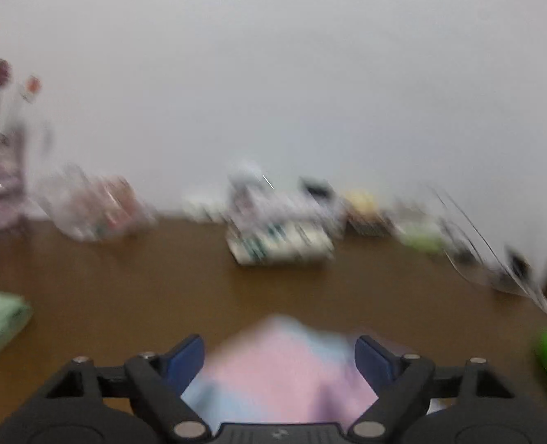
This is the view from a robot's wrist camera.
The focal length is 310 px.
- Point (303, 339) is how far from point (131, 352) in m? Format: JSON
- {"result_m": 0.183}
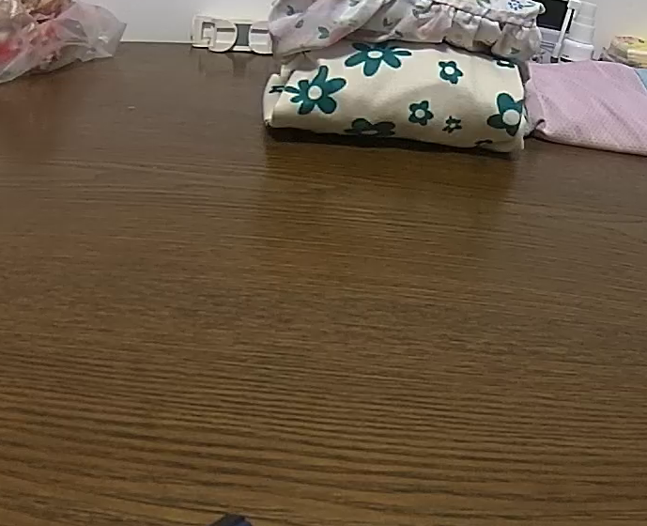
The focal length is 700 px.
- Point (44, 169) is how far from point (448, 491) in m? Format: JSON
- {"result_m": 0.285}
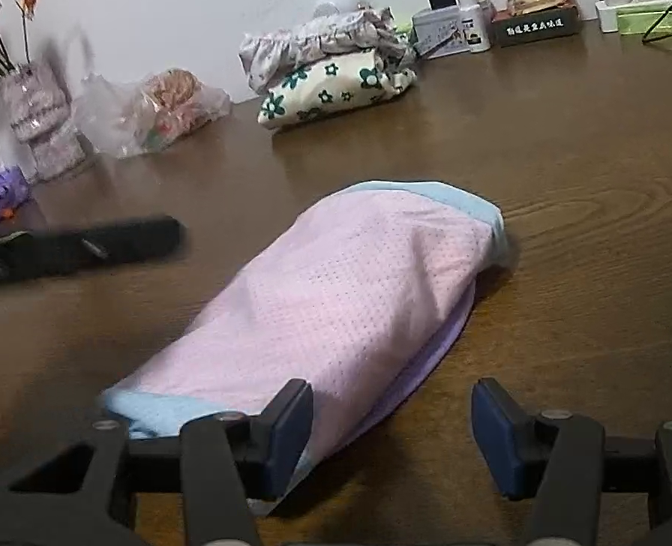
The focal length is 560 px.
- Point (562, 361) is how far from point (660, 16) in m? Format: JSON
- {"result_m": 0.517}
